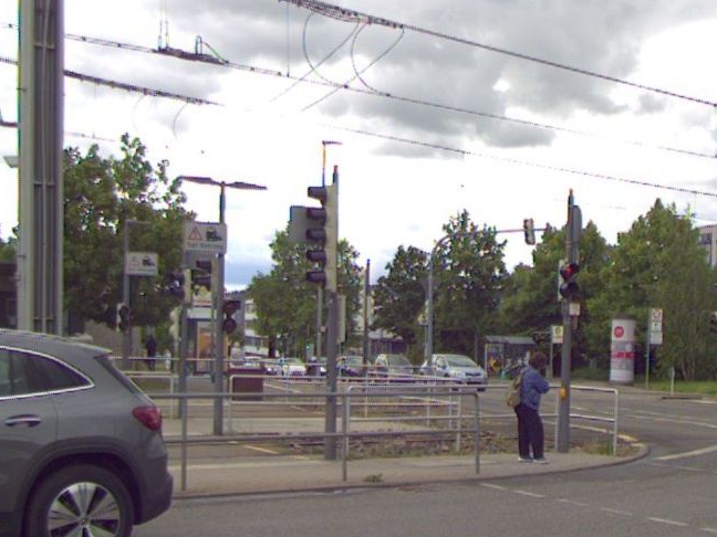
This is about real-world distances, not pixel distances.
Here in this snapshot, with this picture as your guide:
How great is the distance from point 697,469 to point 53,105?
8.81 metres

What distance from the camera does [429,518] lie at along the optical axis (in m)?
9.47

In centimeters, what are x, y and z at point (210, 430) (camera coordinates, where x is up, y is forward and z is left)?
(-112, 781, 106)

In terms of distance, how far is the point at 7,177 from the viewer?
11115mm

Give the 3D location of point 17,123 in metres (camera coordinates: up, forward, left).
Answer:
(1.40, 11.35, 3.47)

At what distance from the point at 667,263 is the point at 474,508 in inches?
2170

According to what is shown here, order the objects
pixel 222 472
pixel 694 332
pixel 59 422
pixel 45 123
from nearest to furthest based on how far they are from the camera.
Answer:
pixel 59 422, pixel 222 472, pixel 45 123, pixel 694 332

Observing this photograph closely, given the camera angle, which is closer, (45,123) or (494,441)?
(45,123)

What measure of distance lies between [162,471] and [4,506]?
1.11 metres

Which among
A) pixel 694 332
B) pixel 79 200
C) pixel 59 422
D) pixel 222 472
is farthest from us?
pixel 694 332

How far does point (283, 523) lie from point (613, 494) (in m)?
3.91

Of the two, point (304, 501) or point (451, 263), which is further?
point (451, 263)

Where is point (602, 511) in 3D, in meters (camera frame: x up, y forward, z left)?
(-2.17, 9.94, -2.27)

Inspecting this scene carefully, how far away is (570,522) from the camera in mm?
9370

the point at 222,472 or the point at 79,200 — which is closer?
the point at 222,472

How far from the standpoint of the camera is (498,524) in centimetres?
917

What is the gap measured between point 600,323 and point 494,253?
344 inches

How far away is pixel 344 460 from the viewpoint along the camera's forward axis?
550 inches

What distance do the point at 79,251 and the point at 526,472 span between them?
2059 cm

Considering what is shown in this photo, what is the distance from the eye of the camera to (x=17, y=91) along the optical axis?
1130 cm

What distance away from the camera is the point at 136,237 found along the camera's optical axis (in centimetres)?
3092

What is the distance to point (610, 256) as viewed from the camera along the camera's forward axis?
248 ft

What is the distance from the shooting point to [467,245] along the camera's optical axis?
77267 mm
